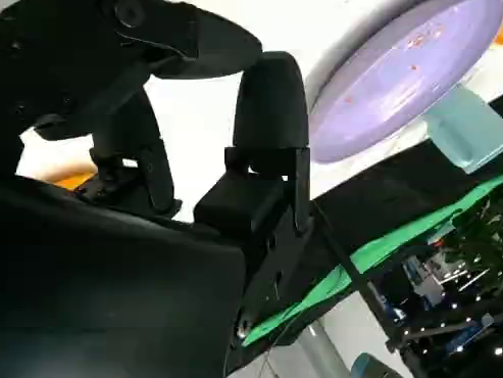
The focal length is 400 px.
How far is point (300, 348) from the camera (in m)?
1.797
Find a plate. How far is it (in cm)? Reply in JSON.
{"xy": [406, 71], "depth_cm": 36.7}
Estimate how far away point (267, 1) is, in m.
0.203
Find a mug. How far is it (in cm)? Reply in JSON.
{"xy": [472, 130], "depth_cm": 47.7}
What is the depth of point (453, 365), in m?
4.477
